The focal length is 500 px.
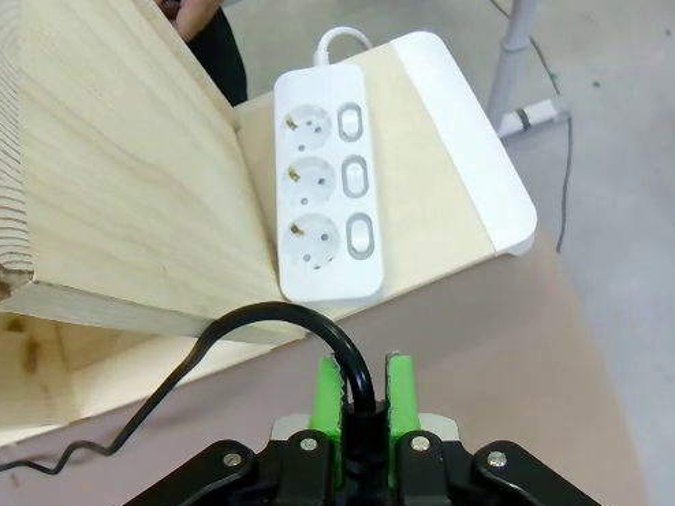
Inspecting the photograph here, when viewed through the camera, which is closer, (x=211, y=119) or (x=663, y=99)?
(x=211, y=119)

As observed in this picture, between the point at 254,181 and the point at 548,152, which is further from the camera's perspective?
the point at 548,152

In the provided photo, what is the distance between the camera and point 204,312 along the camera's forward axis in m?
0.180

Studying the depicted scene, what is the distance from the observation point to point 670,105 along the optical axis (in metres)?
1.317

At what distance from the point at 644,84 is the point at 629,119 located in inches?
6.56

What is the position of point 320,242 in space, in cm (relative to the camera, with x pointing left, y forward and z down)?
(1.1, 33.1, -0.7)

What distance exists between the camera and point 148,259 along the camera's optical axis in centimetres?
15.1

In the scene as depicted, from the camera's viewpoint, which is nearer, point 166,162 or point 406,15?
point 166,162

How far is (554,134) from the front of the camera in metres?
1.364

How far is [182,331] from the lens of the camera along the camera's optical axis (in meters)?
0.180

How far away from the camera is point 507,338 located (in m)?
0.382

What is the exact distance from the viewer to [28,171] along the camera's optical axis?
101 mm

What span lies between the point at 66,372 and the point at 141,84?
26.6cm

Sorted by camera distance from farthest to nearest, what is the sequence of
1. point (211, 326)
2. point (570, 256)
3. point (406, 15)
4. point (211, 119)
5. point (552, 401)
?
point (406, 15)
point (570, 256)
point (552, 401)
point (211, 119)
point (211, 326)

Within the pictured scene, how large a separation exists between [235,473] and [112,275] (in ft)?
0.211

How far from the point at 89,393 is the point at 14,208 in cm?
31.4

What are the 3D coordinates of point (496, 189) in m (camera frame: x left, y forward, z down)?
(-0.119, 0.354, -0.047)

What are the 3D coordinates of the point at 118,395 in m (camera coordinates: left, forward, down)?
(0.170, 0.347, 0.110)

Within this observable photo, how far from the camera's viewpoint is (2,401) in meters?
0.272

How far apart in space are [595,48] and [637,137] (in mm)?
342

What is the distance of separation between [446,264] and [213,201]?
17.7 cm

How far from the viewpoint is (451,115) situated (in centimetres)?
37.4

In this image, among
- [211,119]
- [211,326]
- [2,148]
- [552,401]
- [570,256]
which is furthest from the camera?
[570,256]
